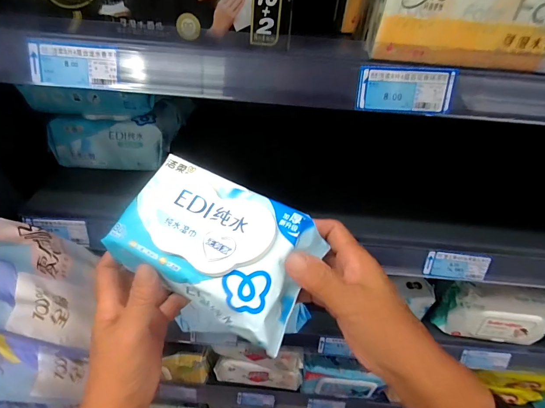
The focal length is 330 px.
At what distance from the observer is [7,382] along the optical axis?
0.970 feet

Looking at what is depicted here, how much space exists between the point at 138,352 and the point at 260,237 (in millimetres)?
140

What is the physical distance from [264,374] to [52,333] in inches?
20.02

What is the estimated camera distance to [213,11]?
0.944 ft

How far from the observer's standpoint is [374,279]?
27.7 centimetres

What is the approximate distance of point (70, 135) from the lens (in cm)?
49.1

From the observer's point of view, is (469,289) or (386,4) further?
(469,289)

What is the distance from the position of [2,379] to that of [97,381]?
0.378ft

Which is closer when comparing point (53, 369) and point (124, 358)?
point (124, 358)

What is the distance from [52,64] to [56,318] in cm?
24.4

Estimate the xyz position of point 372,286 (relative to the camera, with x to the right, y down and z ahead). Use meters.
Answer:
(0.079, 0.066, 0.273)

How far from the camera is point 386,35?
0.965 feet

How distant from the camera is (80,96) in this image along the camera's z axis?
0.443 meters

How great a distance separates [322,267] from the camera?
0.262 m

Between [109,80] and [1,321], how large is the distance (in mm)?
234

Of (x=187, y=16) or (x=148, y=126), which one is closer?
(x=187, y=16)

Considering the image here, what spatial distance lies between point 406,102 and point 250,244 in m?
0.198

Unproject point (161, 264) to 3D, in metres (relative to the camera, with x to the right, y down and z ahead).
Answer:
(-0.091, 0.049, 0.268)

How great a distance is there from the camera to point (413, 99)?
316 millimetres

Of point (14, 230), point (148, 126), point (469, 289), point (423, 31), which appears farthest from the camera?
point (469, 289)

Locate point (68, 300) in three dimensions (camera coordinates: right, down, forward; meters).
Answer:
(-0.214, 0.101, 0.339)

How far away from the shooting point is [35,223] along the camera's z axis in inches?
16.73

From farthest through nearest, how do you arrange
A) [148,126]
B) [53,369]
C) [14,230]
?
[148,126] → [14,230] → [53,369]
